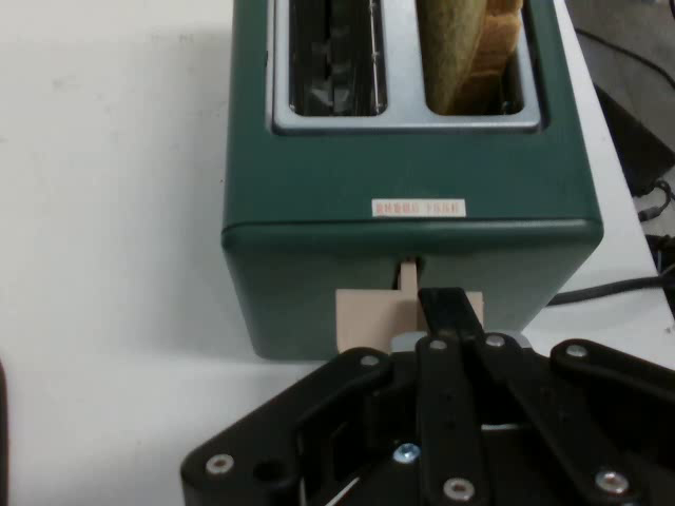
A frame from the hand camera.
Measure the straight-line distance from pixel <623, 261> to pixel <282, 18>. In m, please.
0.246 m.
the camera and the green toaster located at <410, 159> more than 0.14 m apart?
Yep.
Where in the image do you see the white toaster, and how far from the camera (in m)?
No white toaster visible.
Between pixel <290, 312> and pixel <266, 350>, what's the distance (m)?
0.064 m.
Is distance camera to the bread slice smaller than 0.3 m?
Yep.
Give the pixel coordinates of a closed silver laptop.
No closed silver laptop in view.
